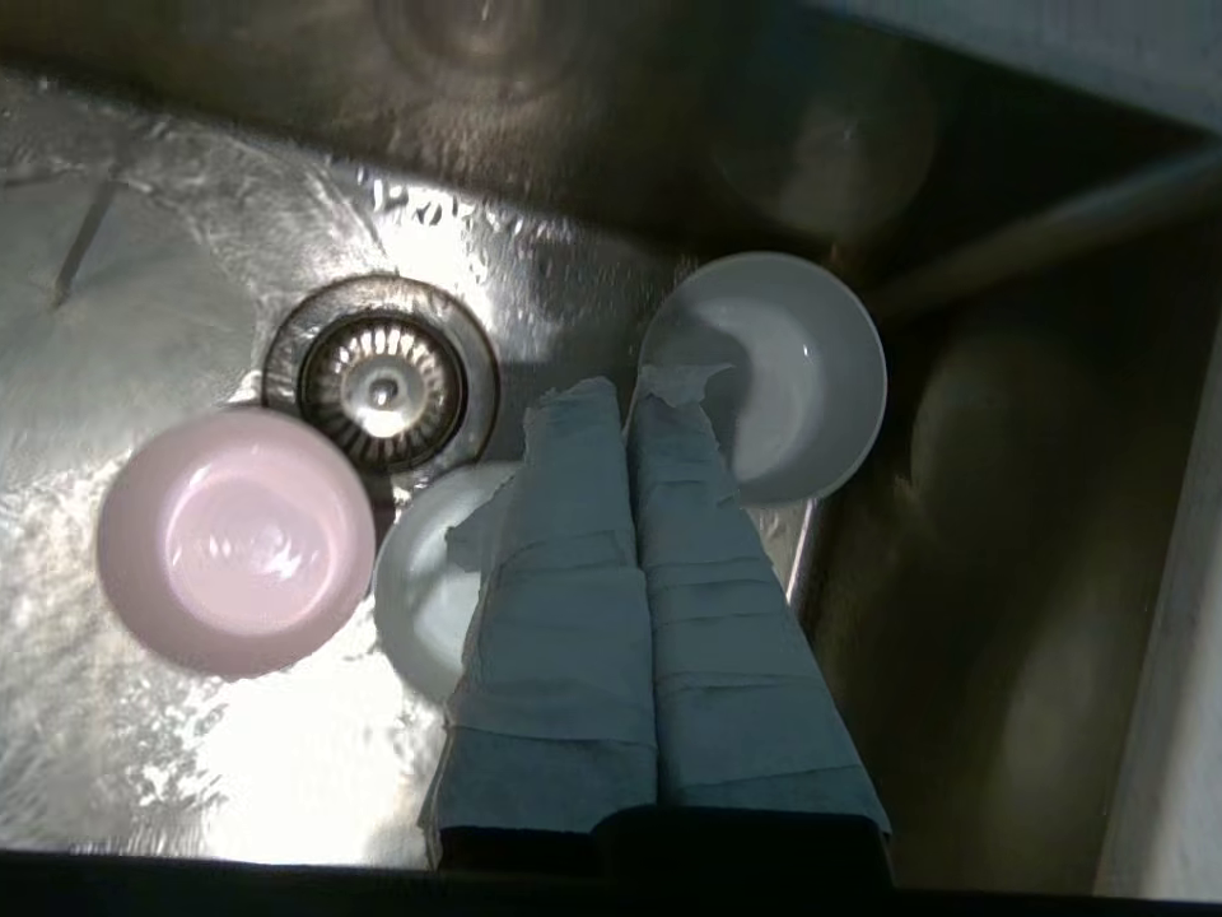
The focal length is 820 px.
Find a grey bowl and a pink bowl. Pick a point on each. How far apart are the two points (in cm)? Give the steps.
Grey bowl: pixel (802, 368), depth: about 42.9 cm
Pink bowl: pixel (238, 543), depth: about 40.5 cm
Difference in the image plane: about 30.1 cm
Depth difference = 42.9 - 40.5 = 2.4 cm
Distance = sqrt(difference in the image plane^2 + depth difference^2) = sqrt(30.1^2 + 2.4^2) = 30.2 cm
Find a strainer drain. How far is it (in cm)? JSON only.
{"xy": [381, 376], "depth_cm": 42.2}
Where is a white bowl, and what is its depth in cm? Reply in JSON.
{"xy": [419, 599], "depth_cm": 41.1}
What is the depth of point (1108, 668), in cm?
25.2
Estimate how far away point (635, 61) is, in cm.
27.3
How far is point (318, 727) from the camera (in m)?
0.409
